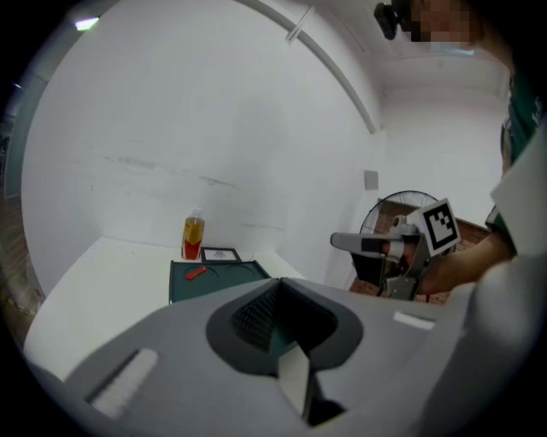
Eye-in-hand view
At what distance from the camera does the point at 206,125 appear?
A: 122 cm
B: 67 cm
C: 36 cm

C: 36 cm

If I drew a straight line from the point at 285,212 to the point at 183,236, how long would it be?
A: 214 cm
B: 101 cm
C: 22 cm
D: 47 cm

D: 47 cm

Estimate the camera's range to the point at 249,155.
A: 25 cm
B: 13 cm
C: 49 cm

C: 49 cm

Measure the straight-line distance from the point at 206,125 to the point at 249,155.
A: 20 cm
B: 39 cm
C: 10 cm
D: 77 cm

A: 20 cm

